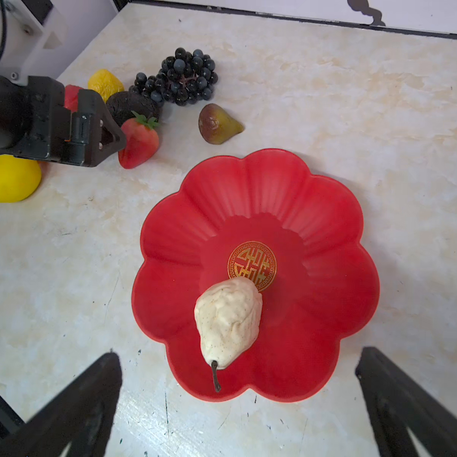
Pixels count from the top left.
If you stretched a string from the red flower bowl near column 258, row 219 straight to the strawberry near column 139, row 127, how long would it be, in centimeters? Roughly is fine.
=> about 22 centimeters
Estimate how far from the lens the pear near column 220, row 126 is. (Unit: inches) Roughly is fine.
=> about 14 inches
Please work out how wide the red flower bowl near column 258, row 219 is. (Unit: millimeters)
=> about 246 millimeters
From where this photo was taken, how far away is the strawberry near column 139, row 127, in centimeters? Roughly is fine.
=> about 38 centimeters
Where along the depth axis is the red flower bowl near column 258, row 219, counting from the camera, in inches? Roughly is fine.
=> about 13 inches
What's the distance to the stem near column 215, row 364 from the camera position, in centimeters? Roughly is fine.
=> about 21 centimeters
